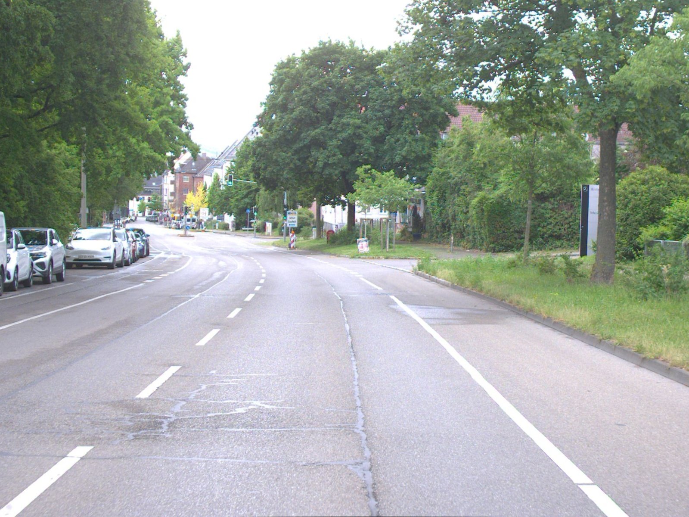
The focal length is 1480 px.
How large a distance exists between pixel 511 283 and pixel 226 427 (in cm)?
2431

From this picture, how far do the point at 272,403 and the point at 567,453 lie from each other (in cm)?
356

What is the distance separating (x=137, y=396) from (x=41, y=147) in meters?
39.3

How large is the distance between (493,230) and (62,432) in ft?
223

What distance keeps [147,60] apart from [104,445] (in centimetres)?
3596

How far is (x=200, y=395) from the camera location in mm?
13829

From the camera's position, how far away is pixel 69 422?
1186 centimetres

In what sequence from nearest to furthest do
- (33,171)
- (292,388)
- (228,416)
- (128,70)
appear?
(228,416), (292,388), (128,70), (33,171)

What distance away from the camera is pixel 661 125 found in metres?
26.9

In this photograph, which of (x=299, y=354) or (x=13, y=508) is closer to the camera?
(x=13, y=508)

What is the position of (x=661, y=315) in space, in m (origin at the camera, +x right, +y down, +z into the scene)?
(4.64, 0.83, 21.58)

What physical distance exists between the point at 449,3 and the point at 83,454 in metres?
21.5

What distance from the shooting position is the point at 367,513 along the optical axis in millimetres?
8089

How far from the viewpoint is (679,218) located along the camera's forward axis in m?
49.0

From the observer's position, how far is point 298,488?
351 inches

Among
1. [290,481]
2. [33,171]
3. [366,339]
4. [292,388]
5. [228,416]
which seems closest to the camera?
[290,481]

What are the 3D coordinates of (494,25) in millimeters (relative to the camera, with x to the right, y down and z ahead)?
(2887, -4450, 28364)

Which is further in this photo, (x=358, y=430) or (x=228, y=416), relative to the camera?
(x=228, y=416)

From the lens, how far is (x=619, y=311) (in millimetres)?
23479

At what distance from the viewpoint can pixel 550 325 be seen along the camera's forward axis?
24.8 meters

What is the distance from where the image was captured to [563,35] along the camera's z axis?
28.6m

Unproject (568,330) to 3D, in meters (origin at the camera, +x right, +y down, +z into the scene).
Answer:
(3.52, 1.12, 23.10)

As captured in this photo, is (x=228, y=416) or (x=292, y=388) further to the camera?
(x=292, y=388)
